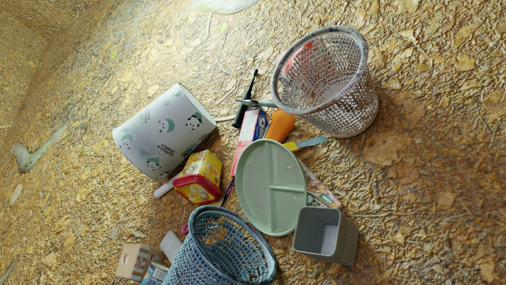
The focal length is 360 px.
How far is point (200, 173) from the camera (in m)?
0.985
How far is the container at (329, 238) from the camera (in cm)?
71.9
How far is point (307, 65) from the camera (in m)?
0.924
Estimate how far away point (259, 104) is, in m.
1.020
